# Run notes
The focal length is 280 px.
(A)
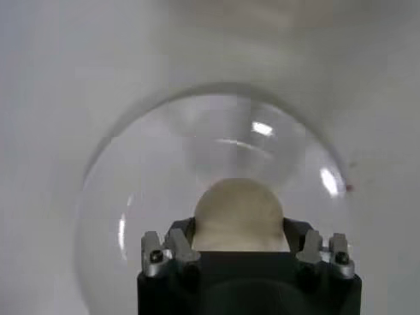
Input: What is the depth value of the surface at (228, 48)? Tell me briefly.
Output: Approximately 13.7 inches.
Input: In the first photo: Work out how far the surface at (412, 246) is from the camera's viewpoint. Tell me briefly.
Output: 14.8 inches, roughly.
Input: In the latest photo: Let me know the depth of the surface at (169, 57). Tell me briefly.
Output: Roughly 13.4 inches from the viewpoint.
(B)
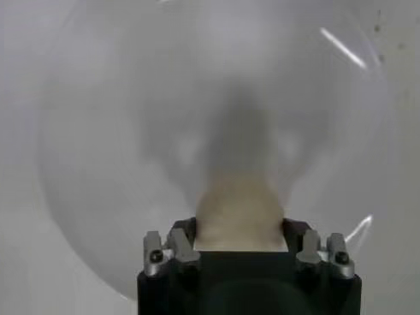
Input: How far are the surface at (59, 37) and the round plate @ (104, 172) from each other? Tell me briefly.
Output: That's roughly 5.0 inches.
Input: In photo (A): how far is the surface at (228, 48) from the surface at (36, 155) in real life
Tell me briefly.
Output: It comes to 10.2 inches.
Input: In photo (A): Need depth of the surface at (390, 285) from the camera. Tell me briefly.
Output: About 14.6 inches from the camera.
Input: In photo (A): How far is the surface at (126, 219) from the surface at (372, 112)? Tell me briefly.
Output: Around 13.6 inches, point to point.
